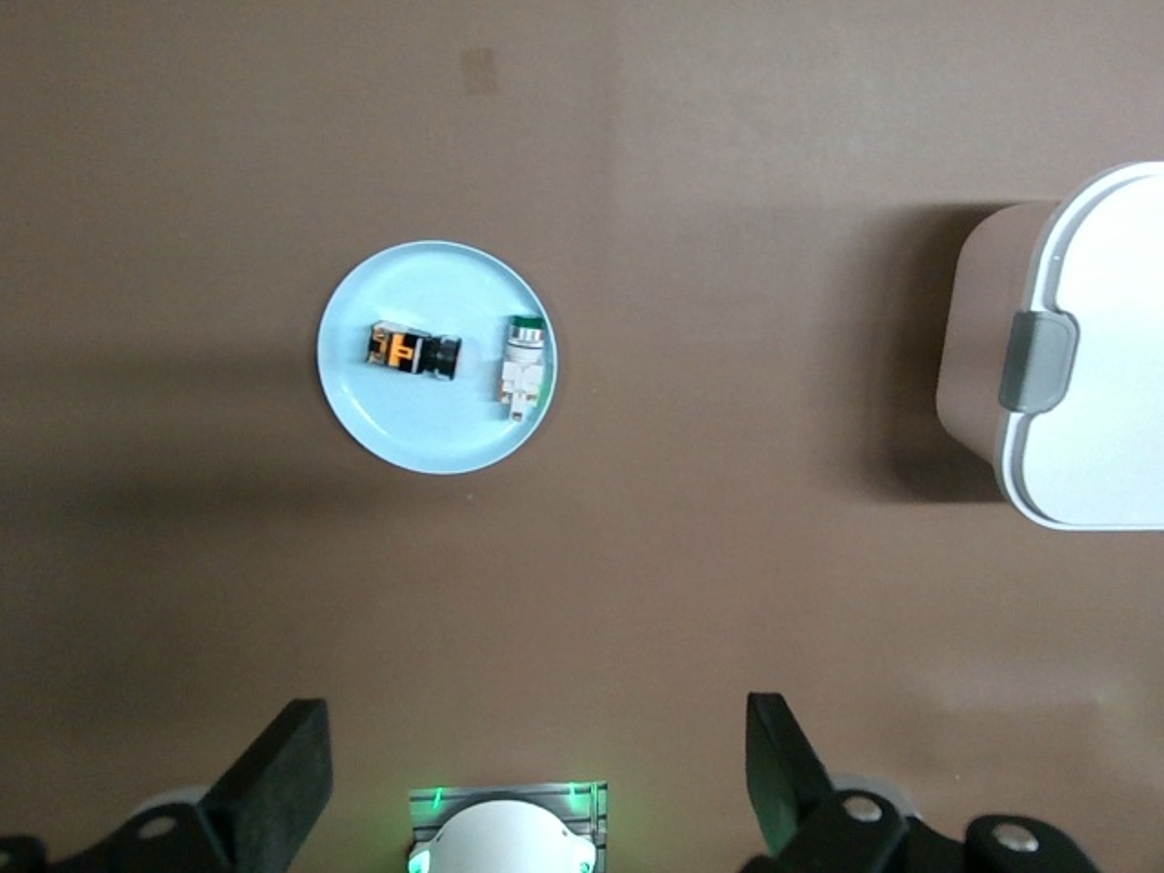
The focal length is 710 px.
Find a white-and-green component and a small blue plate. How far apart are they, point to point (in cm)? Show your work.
White-and-green component: pixel (521, 362), depth ~ 54.1 cm
Small blue plate: pixel (410, 421), depth ~ 57.9 cm
Difference in the image plane ~ 10.4 cm
Depth difference = 57.9 - 54.1 = 3.8 cm
Distance = sqrt(difference in the image plane**2 + depth difference**2) = sqrt(10.4**2 + 3.8**2) = 11.1 cm
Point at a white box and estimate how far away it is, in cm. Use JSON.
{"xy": [1072, 362], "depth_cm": 44.4}
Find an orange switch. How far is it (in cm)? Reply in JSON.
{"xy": [404, 351], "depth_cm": 53.6}
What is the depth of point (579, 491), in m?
0.611
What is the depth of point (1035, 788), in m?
0.748
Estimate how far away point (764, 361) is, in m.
0.587
